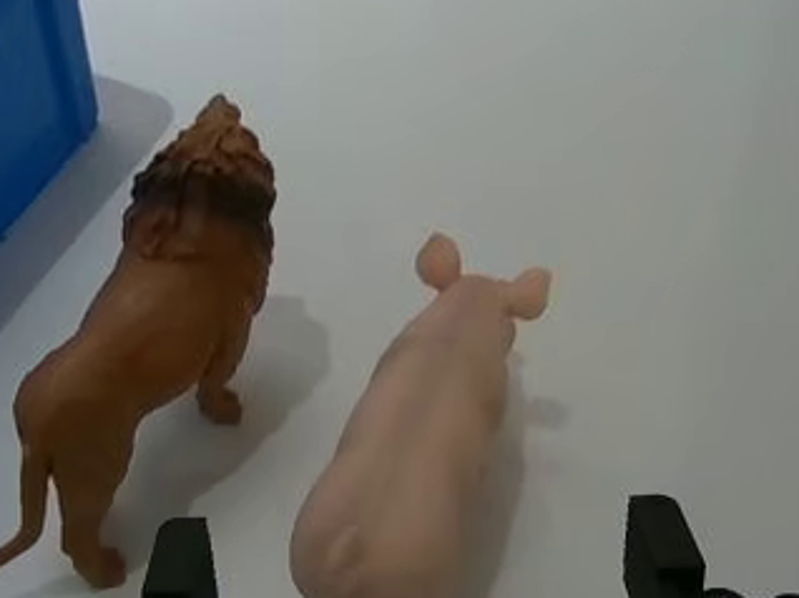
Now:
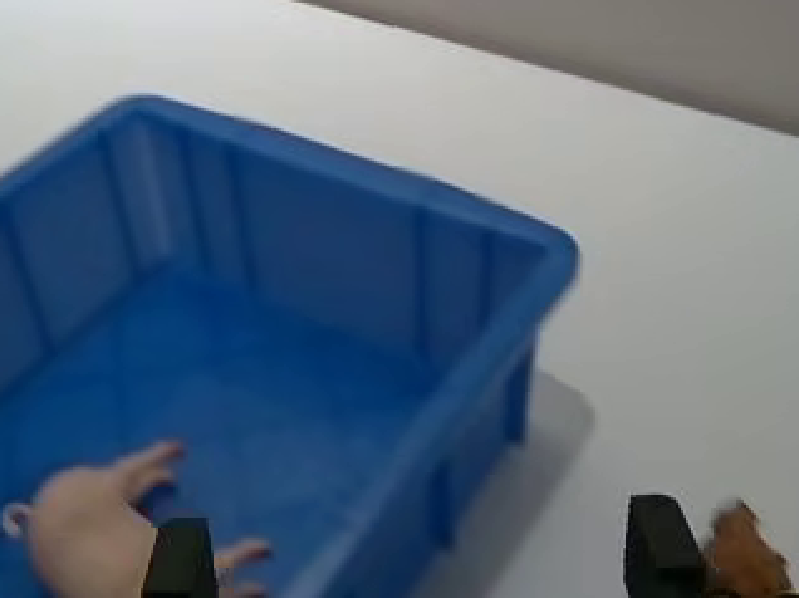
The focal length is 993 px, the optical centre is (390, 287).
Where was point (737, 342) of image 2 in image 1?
[324, 40]
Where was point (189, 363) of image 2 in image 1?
out of view
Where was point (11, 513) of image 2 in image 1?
out of view
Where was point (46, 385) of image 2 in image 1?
out of view
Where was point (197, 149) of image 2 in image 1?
out of view
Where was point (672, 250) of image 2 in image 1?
out of view
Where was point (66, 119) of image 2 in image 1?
out of view
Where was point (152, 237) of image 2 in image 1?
out of view
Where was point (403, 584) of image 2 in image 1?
out of view
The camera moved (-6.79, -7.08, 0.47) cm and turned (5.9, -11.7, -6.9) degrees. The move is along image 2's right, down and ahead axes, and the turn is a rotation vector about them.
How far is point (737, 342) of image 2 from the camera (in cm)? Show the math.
Match in image 1: (324, 40)
Lens distortion: small
Without the rotation = (324, 40) rotated by (-5.9, 11.7, 6.9) degrees = (551, 151)
Parallax in y = 151 - 342 = -191 px
Pixels from centre = 151 - 287 = -136 px
Depth = (focal length * move down - pixels from centre * move ahead) / parallax = (993 * (-7.08) - (-136) * 0.47) / (-191) = (-7030.44 - (-63.92)) / (-191) = -6966.52 / (-191) = 36.5 cm
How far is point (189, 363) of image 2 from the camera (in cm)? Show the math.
Match in image 1: out of view, so can't triangulate
Depth ≈ 35.1 cm
